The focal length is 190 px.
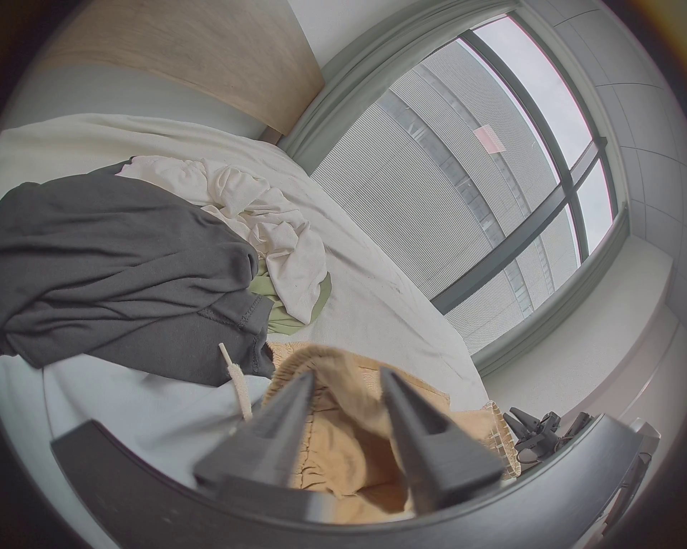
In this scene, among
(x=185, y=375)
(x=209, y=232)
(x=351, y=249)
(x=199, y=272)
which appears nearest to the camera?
(x=185, y=375)

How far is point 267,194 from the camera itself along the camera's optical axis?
0.247 m

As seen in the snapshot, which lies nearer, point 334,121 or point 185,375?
point 185,375

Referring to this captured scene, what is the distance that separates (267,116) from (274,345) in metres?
0.967

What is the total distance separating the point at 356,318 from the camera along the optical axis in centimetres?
34.9

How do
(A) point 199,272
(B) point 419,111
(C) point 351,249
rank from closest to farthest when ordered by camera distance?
(A) point 199,272 < (C) point 351,249 < (B) point 419,111

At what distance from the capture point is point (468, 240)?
3.820ft

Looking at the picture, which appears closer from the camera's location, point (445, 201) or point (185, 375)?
point (185, 375)

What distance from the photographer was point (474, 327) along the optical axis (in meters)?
1.449

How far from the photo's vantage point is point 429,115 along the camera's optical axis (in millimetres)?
870

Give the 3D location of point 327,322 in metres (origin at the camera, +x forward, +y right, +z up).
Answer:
(0.286, -0.024, -0.075)

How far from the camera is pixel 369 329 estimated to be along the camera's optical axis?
356 millimetres

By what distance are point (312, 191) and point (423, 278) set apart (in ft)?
3.321

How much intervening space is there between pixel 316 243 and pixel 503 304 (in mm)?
1835

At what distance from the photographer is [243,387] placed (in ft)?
0.349

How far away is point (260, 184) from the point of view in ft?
0.812

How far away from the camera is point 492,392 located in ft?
4.263

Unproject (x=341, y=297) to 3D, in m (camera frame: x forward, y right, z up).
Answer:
(0.361, -0.002, -0.044)

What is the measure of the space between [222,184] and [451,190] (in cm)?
131.0

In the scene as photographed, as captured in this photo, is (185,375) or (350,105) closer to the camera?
(185,375)

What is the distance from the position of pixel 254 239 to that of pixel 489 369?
83.26 inches

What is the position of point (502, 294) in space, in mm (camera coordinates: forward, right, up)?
(1321, 1417, -175)

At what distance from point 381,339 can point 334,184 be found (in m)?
1.065
